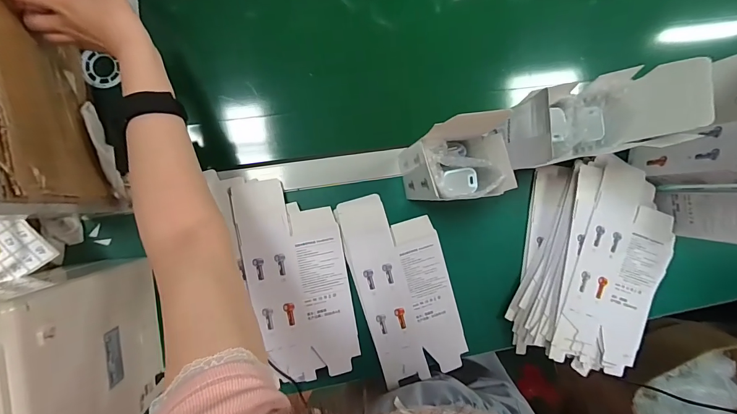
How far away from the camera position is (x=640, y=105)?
406mm

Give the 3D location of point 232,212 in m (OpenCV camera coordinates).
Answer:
(-0.187, 0.007, 0.499)

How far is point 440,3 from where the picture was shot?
0.739m

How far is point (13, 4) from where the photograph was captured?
1.191 ft

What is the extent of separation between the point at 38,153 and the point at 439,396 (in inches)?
21.51

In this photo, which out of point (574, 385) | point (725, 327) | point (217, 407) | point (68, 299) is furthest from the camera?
point (725, 327)

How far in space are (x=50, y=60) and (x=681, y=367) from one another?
1708 millimetres

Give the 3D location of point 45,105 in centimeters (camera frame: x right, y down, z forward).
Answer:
(-34.8, -10.9, 39.3)

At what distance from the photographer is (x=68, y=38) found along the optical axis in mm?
391

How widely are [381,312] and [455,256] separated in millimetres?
144

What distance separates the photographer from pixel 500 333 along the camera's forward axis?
0.573m

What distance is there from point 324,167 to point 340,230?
10.0 centimetres

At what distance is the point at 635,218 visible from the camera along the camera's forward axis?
55.3 cm

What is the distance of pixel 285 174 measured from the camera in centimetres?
54.2

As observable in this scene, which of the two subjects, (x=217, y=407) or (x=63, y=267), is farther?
(x=63, y=267)

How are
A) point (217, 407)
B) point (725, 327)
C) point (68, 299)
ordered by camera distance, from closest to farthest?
point (217, 407) → point (68, 299) → point (725, 327)

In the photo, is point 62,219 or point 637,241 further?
point 637,241

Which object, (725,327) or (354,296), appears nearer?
(354,296)

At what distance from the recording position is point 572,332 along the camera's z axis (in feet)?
1.770

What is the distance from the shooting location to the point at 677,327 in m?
1.180

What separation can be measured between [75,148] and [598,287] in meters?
0.720

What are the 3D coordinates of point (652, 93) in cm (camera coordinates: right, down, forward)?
(30.9, -12.3, 39.6)

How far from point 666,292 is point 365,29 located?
93.0 cm
